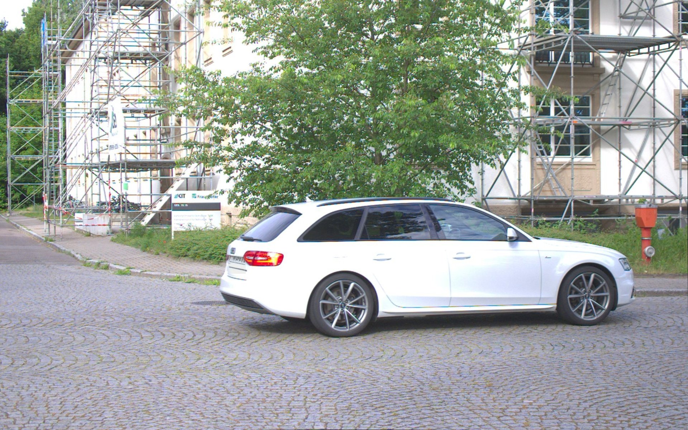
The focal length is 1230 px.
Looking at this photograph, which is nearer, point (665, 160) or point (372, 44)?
point (372, 44)

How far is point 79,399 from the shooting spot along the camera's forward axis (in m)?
8.80

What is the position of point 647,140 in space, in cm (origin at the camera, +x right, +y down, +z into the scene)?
(860, -196, 3452)

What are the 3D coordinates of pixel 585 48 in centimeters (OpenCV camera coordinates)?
(666, -440, 3355)

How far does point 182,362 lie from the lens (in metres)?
10.9

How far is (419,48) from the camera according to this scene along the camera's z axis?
27747 mm

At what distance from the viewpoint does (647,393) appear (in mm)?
9185

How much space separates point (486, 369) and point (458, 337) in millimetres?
2309

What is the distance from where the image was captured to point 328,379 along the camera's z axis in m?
9.90

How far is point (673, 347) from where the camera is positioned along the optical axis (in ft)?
39.0

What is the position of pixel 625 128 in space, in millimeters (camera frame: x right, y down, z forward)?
(7915, -2287, 34300)

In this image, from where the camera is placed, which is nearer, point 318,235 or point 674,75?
point 318,235

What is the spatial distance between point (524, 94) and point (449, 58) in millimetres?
1935

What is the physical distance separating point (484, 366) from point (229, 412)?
2.95 metres

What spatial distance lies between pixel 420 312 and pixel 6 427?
5785 mm

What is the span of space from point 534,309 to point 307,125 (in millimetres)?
13301

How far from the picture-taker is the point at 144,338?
12.5 metres

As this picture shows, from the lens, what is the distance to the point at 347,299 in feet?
41.0

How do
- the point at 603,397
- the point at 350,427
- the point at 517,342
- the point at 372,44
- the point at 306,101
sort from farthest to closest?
the point at 372,44, the point at 306,101, the point at 517,342, the point at 603,397, the point at 350,427

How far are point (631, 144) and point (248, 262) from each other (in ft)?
79.2

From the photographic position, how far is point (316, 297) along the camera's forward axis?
12363 mm

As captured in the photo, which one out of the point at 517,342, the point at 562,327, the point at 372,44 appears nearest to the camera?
the point at 517,342

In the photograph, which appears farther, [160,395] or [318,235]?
[318,235]
